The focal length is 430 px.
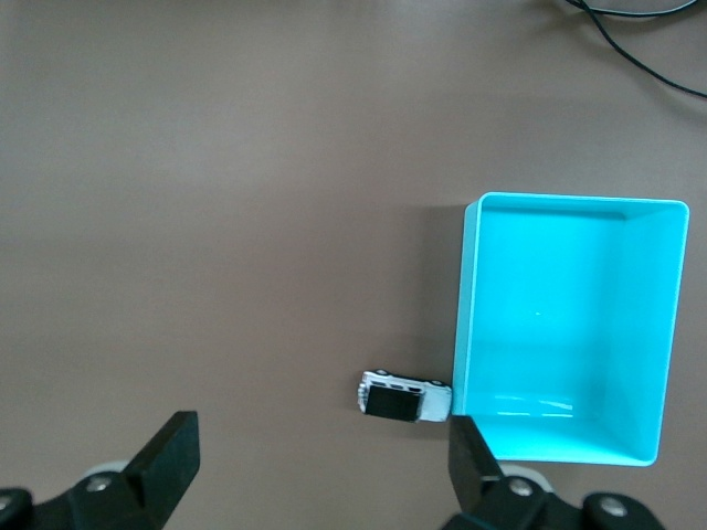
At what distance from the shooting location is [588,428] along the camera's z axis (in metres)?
0.601

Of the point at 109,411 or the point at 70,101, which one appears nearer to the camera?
the point at 70,101

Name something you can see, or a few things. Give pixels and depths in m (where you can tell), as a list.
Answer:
- cable [625,54]
- toy [404,398]: 0.568 m

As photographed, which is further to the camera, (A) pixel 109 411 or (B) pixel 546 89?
(A) pixel 109 411

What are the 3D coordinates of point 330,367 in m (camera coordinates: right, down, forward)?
(-0.036, 0.144, 0.613)

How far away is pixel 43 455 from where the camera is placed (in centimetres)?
63.1

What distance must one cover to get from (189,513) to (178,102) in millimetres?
600

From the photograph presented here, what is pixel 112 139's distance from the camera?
0.581 m

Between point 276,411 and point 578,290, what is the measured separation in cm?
46.3

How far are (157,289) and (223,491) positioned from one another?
31.7 centimetres

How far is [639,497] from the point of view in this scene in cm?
62.7

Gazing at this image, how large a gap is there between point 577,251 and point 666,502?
40.3 centimetres

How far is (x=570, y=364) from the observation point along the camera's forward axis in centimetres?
60.9

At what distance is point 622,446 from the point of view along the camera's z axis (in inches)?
22.10

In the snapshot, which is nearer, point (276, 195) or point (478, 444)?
point (478, 444)

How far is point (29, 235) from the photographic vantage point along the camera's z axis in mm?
596

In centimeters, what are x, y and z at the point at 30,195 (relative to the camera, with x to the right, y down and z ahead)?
(-45.4, -9.9, 59.0)

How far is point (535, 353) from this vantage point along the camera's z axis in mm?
608
